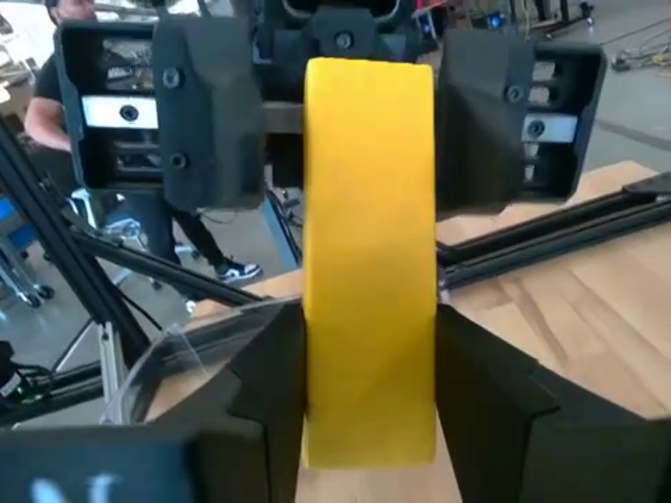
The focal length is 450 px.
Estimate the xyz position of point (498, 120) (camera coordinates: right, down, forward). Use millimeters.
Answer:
(42, -34, 118)

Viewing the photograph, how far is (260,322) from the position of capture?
0.600 m

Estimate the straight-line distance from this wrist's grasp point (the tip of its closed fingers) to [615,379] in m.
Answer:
0.369

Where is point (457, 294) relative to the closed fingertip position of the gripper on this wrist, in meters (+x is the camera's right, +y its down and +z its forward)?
(0.142, 0.035, 0.453)

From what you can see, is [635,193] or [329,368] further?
[635,193]

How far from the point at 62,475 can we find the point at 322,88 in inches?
3.27

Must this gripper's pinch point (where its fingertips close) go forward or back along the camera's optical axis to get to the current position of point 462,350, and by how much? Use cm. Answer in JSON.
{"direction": "back", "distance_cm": 2.6}

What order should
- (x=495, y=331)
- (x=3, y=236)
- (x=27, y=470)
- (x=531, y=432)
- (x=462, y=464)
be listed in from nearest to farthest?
1. (x=27, y=470)
2. (x=531, y=432)
3. (x=462, y=464)
4. (x=495, y=331)
5. (x=3, y=236)

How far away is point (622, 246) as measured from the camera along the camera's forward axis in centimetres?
53.4

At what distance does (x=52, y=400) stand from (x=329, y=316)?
0.714 meters

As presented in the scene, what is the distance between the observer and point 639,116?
116.67 inches

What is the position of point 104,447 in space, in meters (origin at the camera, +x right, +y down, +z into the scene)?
(-0.017, 0.015, 0.034)

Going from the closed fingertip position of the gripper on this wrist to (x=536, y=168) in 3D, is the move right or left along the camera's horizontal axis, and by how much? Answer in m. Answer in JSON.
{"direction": "right", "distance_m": 0.068}

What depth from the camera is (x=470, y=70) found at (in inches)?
4.68

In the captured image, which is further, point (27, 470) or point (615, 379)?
point (615, 379)

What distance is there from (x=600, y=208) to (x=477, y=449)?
602 mm

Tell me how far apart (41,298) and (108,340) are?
346.8 centimetres

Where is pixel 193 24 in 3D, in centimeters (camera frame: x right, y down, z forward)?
(-3.3, -5.3, 10.4)

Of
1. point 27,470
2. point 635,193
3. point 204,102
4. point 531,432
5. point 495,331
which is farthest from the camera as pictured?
point 635,193

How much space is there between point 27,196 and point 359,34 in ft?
1.615

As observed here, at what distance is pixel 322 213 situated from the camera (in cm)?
9.5

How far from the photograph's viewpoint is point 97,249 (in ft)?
1.755

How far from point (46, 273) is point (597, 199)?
3.974m

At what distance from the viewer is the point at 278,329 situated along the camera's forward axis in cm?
8.9

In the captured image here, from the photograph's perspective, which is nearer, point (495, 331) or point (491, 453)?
point (491, 453)

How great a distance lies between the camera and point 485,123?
118 millimetres

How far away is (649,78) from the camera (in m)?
3.476
